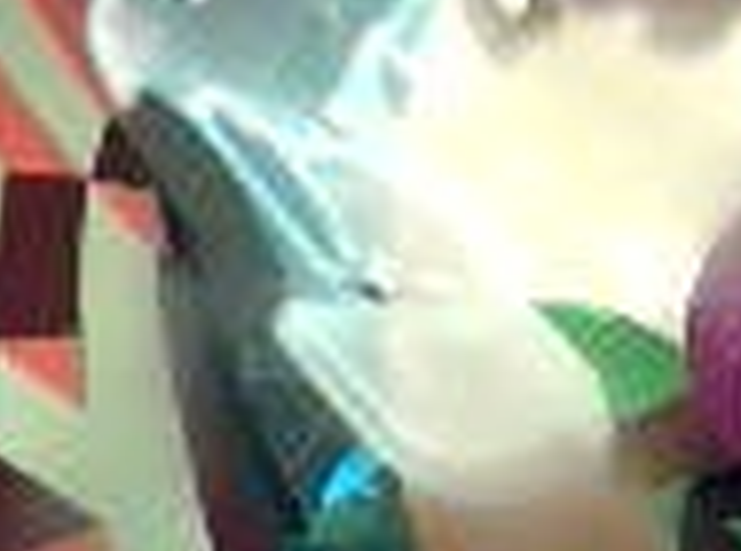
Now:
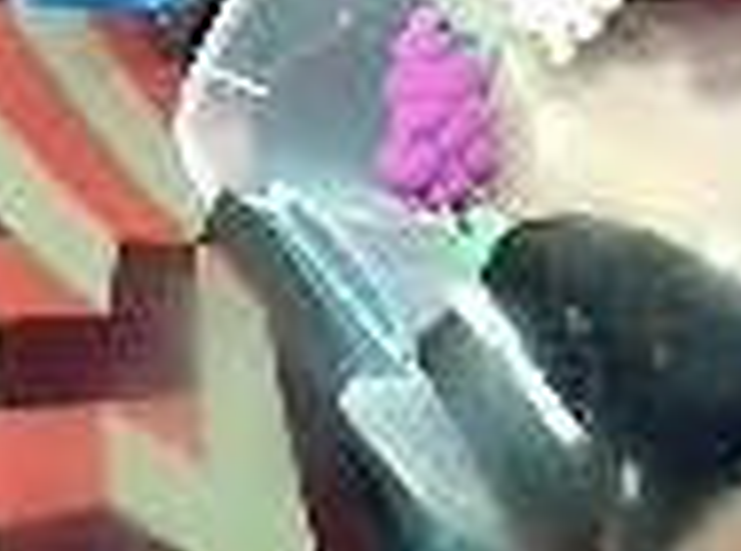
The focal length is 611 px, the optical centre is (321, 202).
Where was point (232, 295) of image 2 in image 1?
[119, 233]
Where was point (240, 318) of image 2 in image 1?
[127, 257]
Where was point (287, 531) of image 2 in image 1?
[168, 480]
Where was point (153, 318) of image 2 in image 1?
[38, 254]
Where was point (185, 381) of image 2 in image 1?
[67, 321]
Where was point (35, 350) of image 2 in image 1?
out of view
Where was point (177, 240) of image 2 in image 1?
[67, 172]
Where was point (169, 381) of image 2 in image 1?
[51, 320]
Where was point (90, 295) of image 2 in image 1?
out of view
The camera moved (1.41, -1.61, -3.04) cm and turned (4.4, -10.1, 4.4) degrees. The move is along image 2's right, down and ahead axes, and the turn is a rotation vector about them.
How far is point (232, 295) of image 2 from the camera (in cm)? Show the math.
In image 1: (119, 233)
Lens distortion: small
Corrected for the turn = (119, 233) rotated by (-4.4, 10.1, -4.4) degrees = (237, 289)
Parallax in y = 289 - 295 = -6 px, too small to triangulate
Depth: about 181.4 cm
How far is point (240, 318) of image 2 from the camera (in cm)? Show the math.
In image 1: (127, 257)
Lens distortion: small
Corrected for the turn = (127, 257) rotated by (-4.4, 10.1, -4.4) degrees = (245, 312)
Parallax in y = 312 - 318 = -6 px, too small to triangulate
Depth: about 177.9 cm
